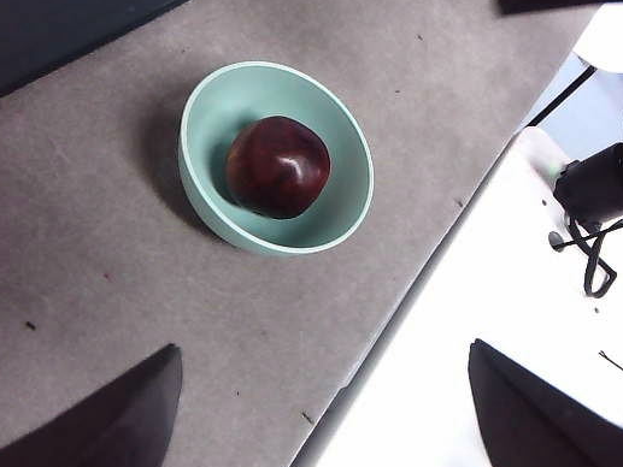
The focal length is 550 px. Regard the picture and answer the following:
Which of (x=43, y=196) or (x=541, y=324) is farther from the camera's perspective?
(x=541, y=324)

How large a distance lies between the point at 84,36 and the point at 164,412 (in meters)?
0.292

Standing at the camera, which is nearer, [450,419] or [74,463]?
[74,463]

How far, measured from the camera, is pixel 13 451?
0.265ft

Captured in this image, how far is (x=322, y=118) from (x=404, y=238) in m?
0.115

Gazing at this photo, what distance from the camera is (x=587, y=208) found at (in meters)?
0.482

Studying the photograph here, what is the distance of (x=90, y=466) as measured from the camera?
0.280 ft

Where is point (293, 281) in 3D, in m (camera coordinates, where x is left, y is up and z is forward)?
(0.012, -0.031, 0.355)

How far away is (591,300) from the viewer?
0.488 metres

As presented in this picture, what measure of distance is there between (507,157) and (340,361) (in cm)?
26.6

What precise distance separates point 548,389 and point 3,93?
0.312 m

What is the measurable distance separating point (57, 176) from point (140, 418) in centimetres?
24.0

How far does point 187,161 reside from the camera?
0.282 metres

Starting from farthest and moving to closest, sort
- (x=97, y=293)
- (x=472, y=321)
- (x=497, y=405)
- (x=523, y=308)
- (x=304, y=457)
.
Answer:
(x=523, y=308), (x=472, y=321), (x=304, y=457), (x=97, y=293), (x=497, y=405)

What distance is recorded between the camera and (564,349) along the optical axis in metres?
0.451

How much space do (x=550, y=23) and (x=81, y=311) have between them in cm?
57.7

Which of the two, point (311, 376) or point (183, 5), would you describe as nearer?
point (311, 376)

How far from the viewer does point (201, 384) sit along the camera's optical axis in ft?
1.005

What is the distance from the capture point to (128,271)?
0.307 metres

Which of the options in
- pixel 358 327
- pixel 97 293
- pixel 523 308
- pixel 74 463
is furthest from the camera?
pixel 523 308

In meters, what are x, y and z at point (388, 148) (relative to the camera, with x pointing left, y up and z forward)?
(-0.061, 0.068, 0.432)

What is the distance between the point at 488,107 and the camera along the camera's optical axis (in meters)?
0.510

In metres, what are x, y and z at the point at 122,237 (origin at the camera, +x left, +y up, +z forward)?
(0.106, -0.002, 0.311)
